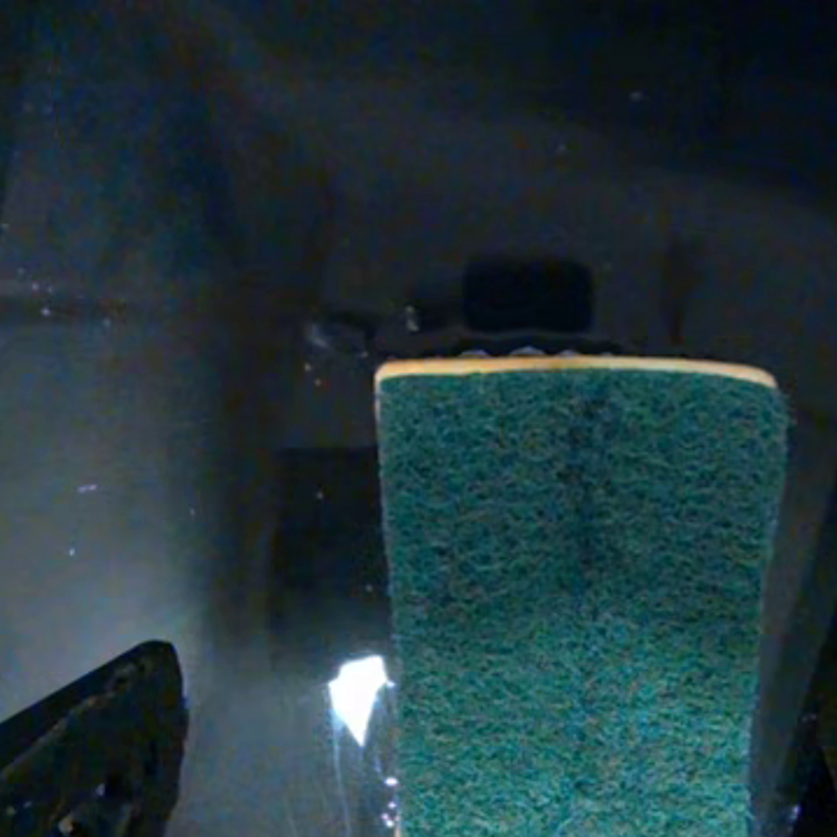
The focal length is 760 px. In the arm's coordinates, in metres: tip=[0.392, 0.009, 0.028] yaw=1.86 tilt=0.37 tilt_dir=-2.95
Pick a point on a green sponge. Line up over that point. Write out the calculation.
Green sponge: pixel (584, 469)
Spot straight below the gripper: (497, 678)
Error right in the image ≈ 0.011 m
Error up in the image ≈ 0.027 m
Image right, in the arm's axes = (cos(yaw), sin(yaw)) = (cos(1.86), sin(1.86)) = (-0.285, 0.958)
Image up, in the arm's axes = (-sin(yaw), cos(yaw)) = (-0.958, -0.285)
Move = error right × image right + error up × image up = 0.011 × (-0.285, 0.958) + 0.027 × (-0.958, -0.285) = (-0.029, 0.003) m
New position = tip + move = (0.392, 0.009) + (-0.029, 0.003) = (0.363, 0.012) m
Distance to move = √((-0.029)² + 0.003²) = 0.029 m
Lined up to begin with (within 0.02 m)? 0.029 ≥ 0.02, so no
